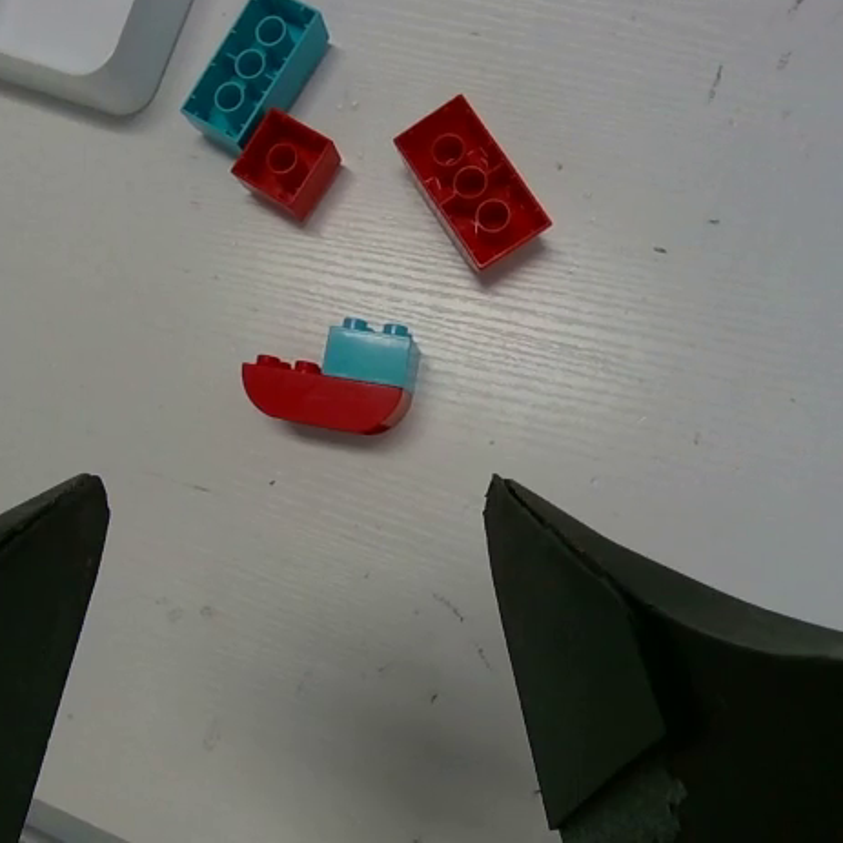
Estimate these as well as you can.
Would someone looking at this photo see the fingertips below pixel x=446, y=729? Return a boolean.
False
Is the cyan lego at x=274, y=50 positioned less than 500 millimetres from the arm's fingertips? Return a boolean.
True
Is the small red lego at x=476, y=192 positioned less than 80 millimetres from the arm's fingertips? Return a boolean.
False
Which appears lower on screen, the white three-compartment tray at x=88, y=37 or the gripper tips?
The gripper tips
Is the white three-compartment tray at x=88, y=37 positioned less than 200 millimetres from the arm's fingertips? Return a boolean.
False
